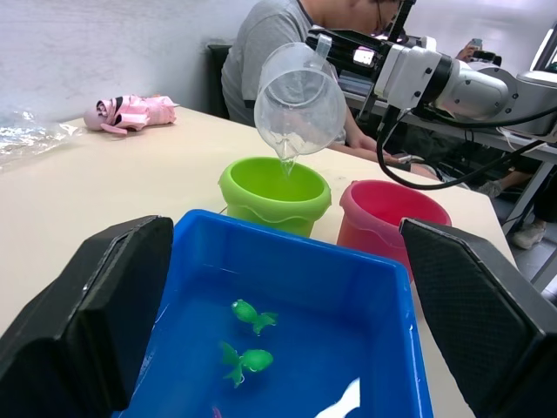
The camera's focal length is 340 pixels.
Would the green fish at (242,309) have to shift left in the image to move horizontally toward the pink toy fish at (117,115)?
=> yes
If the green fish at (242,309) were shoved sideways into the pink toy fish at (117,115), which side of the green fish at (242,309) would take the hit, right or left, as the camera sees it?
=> left
